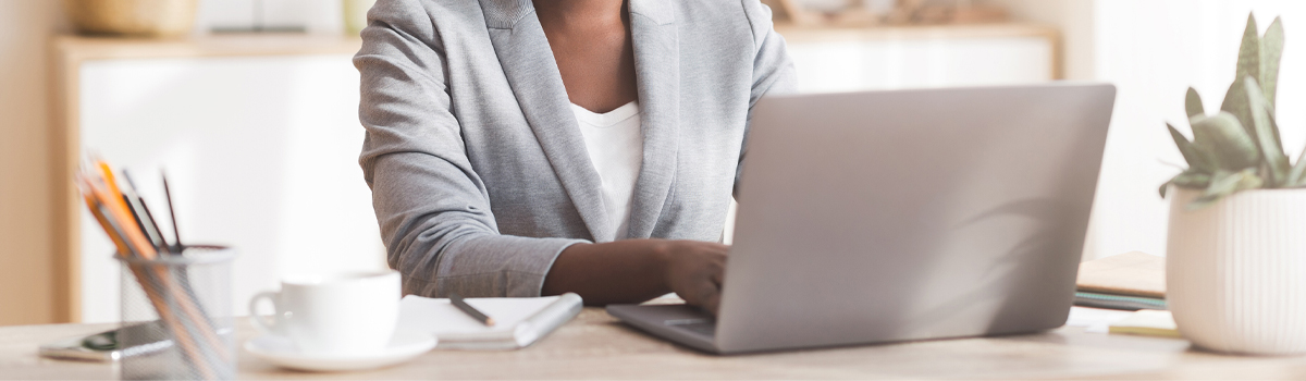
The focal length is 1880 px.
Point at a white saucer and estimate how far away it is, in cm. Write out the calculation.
Pixel: (339, 361)
Opposite edges: (246, 349), (433, 347)
Span in the image = √((433 - 246)² + (349 - 347)²) = 187 px
Actual span ≈ 14.9 cm
Distance from the camera = focal length × actual span / span in the image = 1880 × 14.9 / 187 = 149.8 cm
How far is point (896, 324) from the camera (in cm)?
158.9
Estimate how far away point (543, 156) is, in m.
2.194
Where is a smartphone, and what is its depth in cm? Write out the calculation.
Pixel: (107, 345)
Opposite edges: (40, 353), (170, 340)
Span in the image = √((170 - 40)² + (353 - 340)²) = 131 px
Actual span ≈ 10.8 cm
Distance from the camera = focal length × actual span / span in the image = 1880 × 10.8 / 131 = 155.0 cm
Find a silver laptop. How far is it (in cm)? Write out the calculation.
Pixel: (906, 218)
Opposite edges: (612, 312), (1101, 156)
Span in the image = √((1101 - 612)² + (312 - 156)²) = 513 px
Actual span ≈ 42.4 cm
Distance from the camera = focal length × actual span / span in the image = 1880 × 42.4 / 513 = 155.4 cm
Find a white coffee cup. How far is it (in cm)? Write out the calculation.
Pixel: (333, 312)
Opposite edges: (250, 316), (398, 308)
Span in the image = √((398 - 250)² + (316 - 308)²) = 148 px
Actual span ≈ 11.6 cm
Distance from the camera = focal length × actual span / span in the image = 1880 × 11.6 / 148 = 147.4 cm
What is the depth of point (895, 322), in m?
1.587
